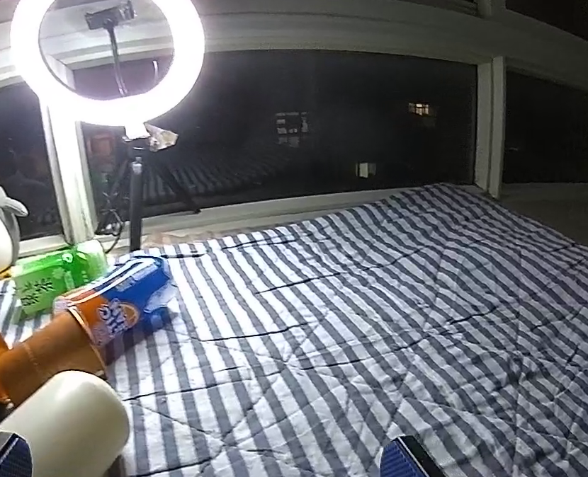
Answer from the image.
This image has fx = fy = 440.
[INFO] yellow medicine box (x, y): no yellow medicine box in view
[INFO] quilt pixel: <344, 352>
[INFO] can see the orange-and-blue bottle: yes
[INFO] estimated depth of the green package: 48.0cm
